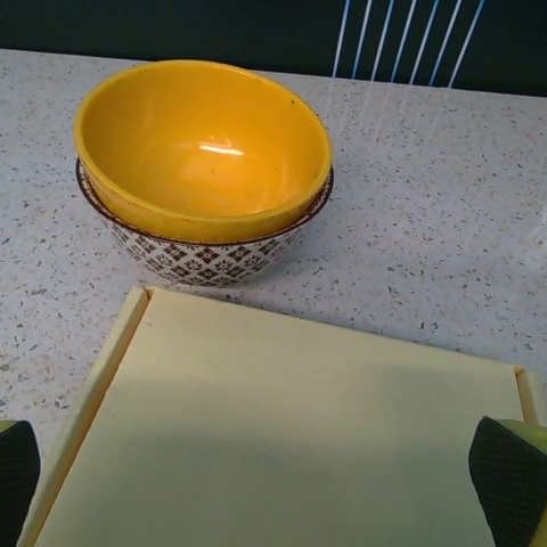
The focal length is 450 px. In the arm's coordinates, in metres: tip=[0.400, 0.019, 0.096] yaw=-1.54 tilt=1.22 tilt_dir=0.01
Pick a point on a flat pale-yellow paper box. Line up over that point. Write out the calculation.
Flat pale-yellow paper box: pixel (280, 423)
Where the gripper would land: (244, 509)
Error right in the image ~ 0.012 m
Error up in the image ~ 0.026 m
Image right, in the arm's axes = (cos(yaw), sin(yaw)) = (cos(-1.54), sin(-1.54)) = (0.031, -1.000)
Image up, in the arm's axes = (-sin(yaw), cos(yaw)) = (1.000, 0.031)
Move = error right * image right + error up * image up = 0.012 * (0.031, -1.000) + 0.026 * (1.000, 0.031) = (0.026, -0.011) m
Target = tip + move = (0.400, 0.019) + (0.026, -0.011) = (0.426, 0.008) m
Length of the move = sqrt(0.026**2 + (-0.011)**2) = 0.028 m
Already lined up (within 0.02 m)? 0.028 >= 0.02, so no
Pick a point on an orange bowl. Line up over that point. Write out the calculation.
Orange bowl: pixel (203, 154)
Where the gripper would land: (244, 509)
Error right in the image ~ -0.023 m
Error up in the image ~ 0.174 m
Image right, in the arm's axes = (cos(yaw), sin(yaw)) = (cos(-1.54), sin(-1.54)) = (0.031, -1.000)
Image up, in the arm's axes = (-sin(yaw), cos(yaw)) = (1.000, 0.031)
Move = error right * image right + error up * image up = -0.023 * (0.031, -1.000) + 0.174 * (1.000, 0.031) = (0.173, 0.028) m
Target = tip + move = (0.400, 0.019) + (0.173, 0.028) = (0.573, 0.047) m
Length of the move = sqrt(0.173**2 + 0.028**2) = 0.175 m
Already lined up (within 0.02 m)? 0.175 >= 0.02, so no
